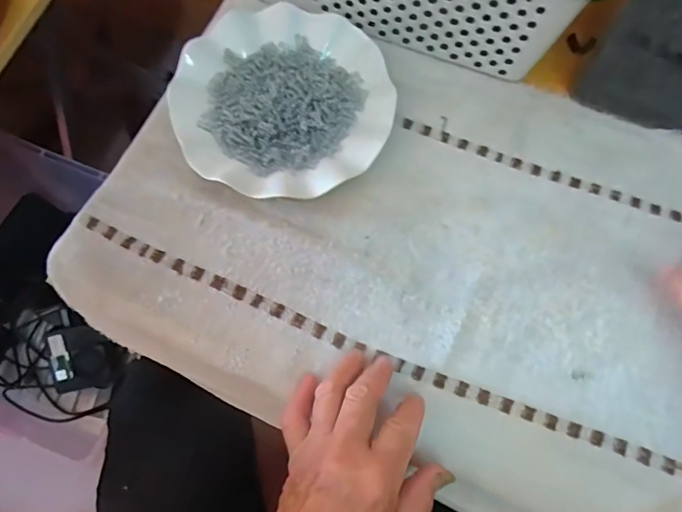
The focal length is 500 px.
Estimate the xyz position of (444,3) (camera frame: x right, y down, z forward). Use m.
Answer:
(0.081, -0.201, 0.412)

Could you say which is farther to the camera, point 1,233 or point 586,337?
point 1,233

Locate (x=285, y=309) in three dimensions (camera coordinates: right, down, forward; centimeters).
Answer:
(-4.3, 4.2, 38.2)

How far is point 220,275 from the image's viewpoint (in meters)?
0.39

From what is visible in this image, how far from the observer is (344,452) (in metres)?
0.28

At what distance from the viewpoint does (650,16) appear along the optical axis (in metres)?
0.40

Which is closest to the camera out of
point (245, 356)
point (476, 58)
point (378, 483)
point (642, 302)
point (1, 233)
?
point (378, 483)

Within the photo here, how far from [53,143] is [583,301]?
0.74 m

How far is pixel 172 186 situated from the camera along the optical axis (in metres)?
0.40

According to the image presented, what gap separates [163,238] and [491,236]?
0.27 meters

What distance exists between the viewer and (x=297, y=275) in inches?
15.34

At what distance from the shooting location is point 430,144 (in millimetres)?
445

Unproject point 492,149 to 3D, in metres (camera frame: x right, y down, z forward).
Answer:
(0.131, -0.092, 0.446)

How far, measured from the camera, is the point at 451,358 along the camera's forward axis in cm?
38.0

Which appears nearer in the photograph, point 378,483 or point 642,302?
point 378,483

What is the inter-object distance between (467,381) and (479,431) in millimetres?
36

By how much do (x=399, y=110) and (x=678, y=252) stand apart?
0.850 feet

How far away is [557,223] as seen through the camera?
1.397 ft

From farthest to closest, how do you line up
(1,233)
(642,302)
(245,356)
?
1. (1,233)
2. (642,302)
3. (245,356)

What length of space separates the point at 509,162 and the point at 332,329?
0.705ft

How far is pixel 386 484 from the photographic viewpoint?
27.5 cm

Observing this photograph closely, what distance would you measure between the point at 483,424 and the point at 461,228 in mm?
156

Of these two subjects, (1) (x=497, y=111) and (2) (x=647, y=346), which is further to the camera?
(1) (x=497, y=111)
